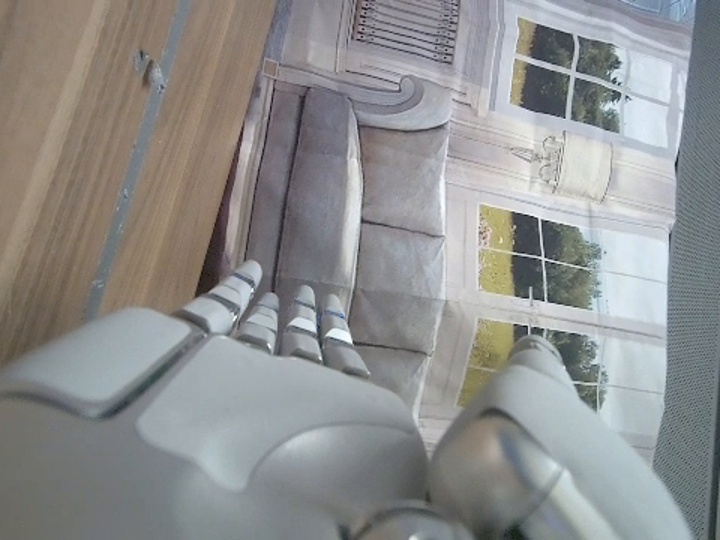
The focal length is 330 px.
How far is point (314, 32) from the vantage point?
58.5 centimetres

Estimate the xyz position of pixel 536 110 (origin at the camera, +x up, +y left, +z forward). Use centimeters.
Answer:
(28.2, -33.8, 64.4)

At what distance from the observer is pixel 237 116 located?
0.505 m

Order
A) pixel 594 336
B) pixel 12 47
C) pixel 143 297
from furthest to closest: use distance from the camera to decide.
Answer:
pixel 594 336, pixel 143 297, pixel 12 47

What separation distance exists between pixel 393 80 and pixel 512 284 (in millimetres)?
392

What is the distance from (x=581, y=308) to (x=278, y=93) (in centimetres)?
63.6

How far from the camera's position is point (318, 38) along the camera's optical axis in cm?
58.5

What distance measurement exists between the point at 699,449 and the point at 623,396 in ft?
2.805

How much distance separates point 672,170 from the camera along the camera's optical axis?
0.690 meters

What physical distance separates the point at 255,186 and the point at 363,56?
0.287 metres

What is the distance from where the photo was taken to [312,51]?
581 mm

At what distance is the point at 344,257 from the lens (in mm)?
531

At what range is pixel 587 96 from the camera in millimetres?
657

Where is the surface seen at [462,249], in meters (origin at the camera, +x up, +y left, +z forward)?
(0.032, -0.178, 0.576)

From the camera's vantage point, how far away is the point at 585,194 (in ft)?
2.159

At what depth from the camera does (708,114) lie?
1255mm

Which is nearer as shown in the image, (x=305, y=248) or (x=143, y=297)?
(x=143, y=297)

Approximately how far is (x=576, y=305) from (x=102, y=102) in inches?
27.26

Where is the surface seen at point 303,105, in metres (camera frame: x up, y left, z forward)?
(0.254, 0.094, 0.569)

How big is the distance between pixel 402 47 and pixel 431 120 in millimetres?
129

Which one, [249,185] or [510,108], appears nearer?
[249,185]

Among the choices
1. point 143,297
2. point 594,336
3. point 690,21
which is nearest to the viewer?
point 143,297
